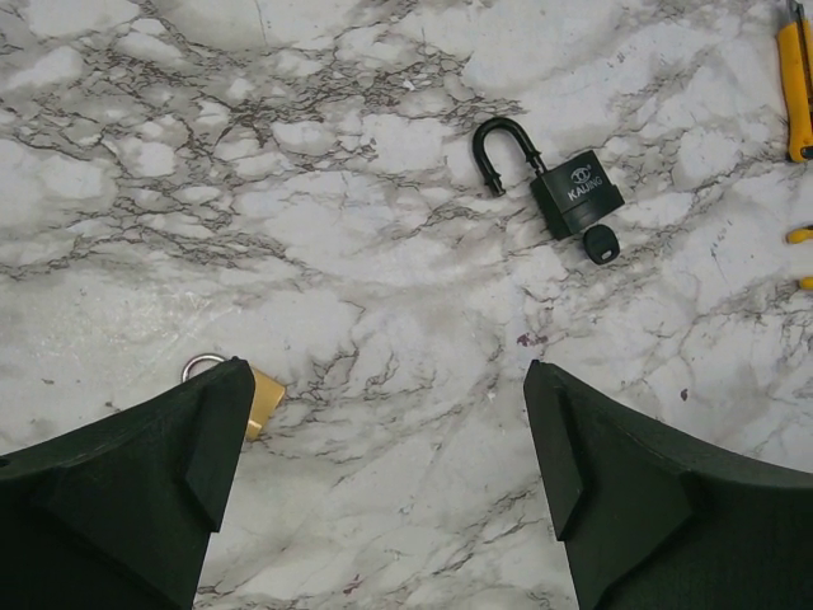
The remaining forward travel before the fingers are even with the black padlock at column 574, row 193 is 0.205 meters.
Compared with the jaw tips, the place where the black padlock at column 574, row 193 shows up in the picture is higher.
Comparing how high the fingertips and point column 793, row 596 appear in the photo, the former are higher.
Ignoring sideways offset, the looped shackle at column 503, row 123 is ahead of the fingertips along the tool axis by 0.248 meters.
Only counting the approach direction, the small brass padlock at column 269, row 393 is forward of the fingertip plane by 0.072 meters.
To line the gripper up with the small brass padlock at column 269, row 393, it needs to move 0.077 meters to the left.
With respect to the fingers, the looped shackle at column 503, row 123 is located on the right.
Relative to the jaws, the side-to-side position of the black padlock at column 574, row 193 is 0.122 meters to the right.
